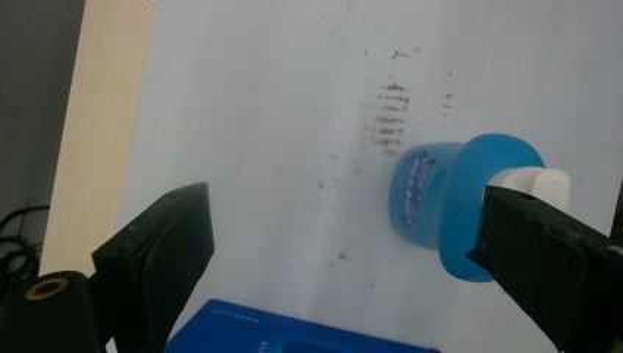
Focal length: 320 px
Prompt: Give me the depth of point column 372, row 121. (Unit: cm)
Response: 32.6 centimeters.

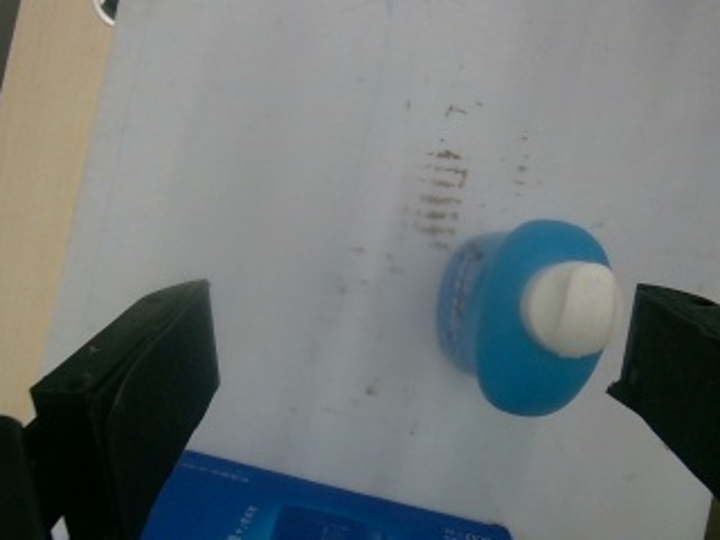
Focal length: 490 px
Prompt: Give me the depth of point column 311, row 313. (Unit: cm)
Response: 35.9 centimeters.

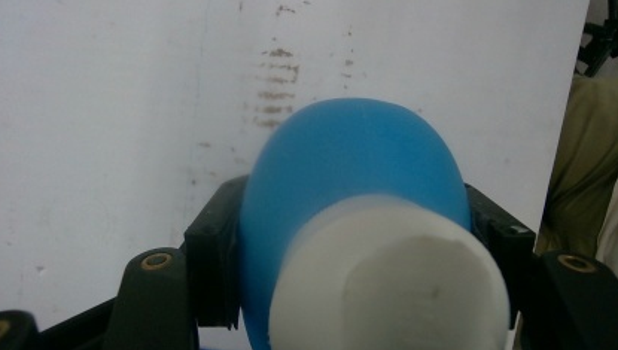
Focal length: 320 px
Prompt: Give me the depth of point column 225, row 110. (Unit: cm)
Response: 26.0 centimeters.

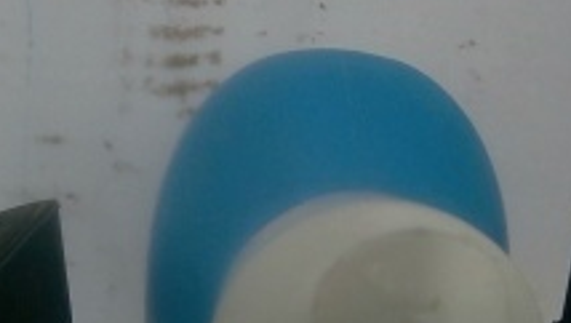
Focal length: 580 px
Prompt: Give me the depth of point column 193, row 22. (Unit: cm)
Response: 23.4 centimeters.

